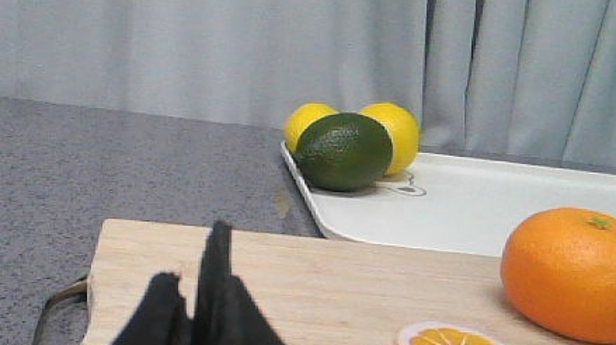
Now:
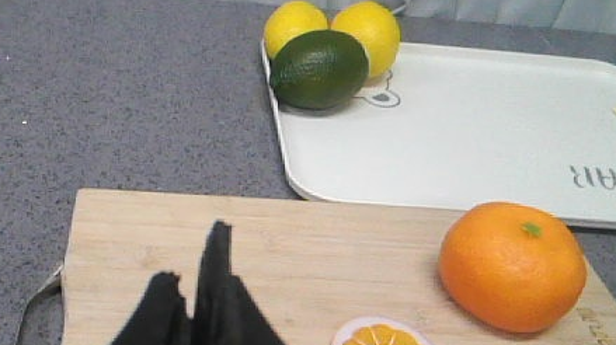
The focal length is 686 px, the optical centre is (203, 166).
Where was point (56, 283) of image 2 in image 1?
[81, 287]
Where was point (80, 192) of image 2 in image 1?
[107, 221]
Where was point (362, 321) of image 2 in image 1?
[427, 324]
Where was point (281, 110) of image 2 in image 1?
[307, 189]
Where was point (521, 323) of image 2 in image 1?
[605, 324]
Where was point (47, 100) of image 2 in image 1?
[70, 171]
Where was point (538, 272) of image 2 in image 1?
[615, 260]
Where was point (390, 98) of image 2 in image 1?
[416, 190]
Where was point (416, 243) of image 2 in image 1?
[469, 276]
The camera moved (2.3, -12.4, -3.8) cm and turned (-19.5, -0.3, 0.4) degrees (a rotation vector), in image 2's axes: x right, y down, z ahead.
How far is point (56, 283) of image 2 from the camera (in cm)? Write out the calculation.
Match in image 1: (81, 287)
Lens distortion: small
Without the rotation = (81, 287) rotated by (19.5, 0.3, -0.4) degrees = (85, 52)
Disparity in y = 52 - 283 = -231 px
Pixels from centre = 52 - 166 = -114 px
Depth = (focal length * move down - pixels from centre * move ahead) / disparity = (686 * (-12.4) - (-114) * (-3.8)) / (-231) = (-8506.4 - 433.2) / (-231) = -8939.6 / (-231) = 38.7 cm
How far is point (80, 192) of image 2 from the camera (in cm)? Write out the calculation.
Match in image 1: (107, 221)
Lens distortion: small
Without the rotation = (107, 221) rotated by (19.5, 0.3, -0.4) degrees = (107, -16)
Disparity in y = -16 - 192 = -208 px
Pixels from centre = -16 - 166 = -182 px
Depth = (focal length * move down - pixels from centre * move ahead) / disparity = (686 * (-12.4) - (-182) * (-3.8)) / (-208) = (-8506.4 - 691.6) / (-208) = -9198 / (-208) = 44.2 cm
